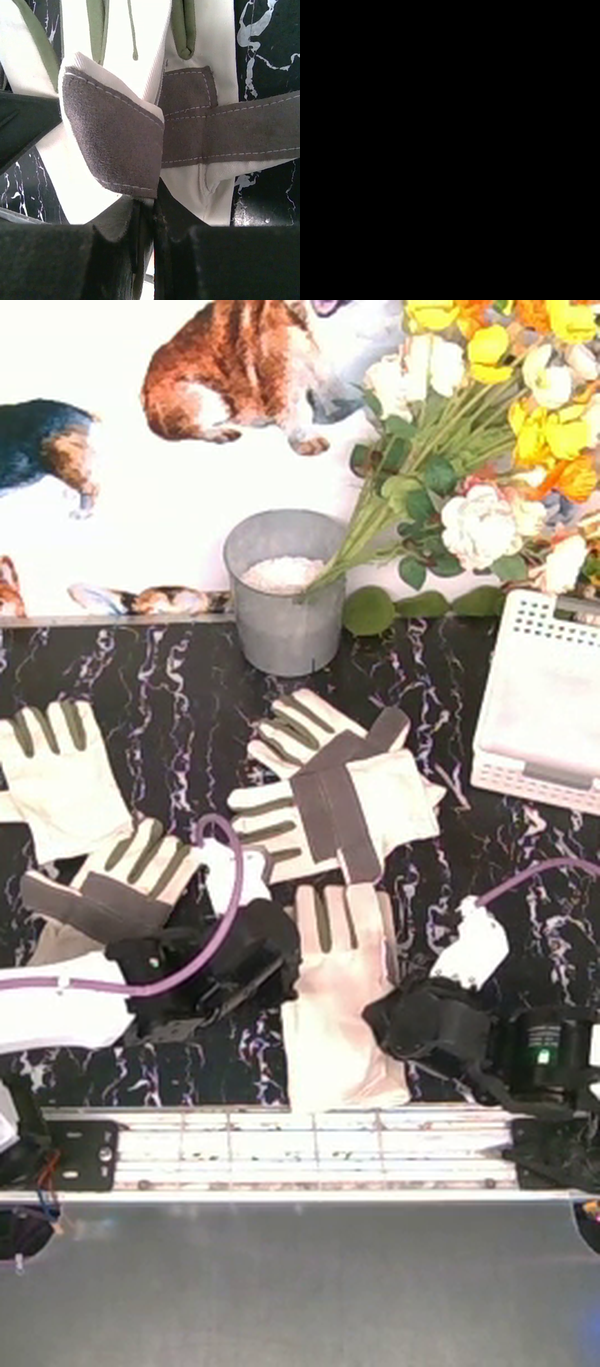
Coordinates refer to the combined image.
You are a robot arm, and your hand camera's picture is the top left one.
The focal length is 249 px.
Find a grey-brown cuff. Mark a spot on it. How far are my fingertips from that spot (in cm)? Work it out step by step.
Where the fingertips would meet: pixel (149, 183), depth: about 14.9 cm
Grey-brown cuff: pixel (115, 136), depth: about 9.0 cm
Ahead = object depth - fingertip depth = 9.0 - 14.9 = -5.9 cm
Right of the fingertips: about -1.1 cm
Down from the fingertips: about -2.5 cm
Straight-line distance = sqrt(ahead^2 + right^2 + down^2) = sqrt((-5.9)^2 + (-1.1)^2 + (-2.5)^2) = 6.5 cm
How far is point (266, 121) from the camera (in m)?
0.151
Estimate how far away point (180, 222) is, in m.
0.082
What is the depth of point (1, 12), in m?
0.169
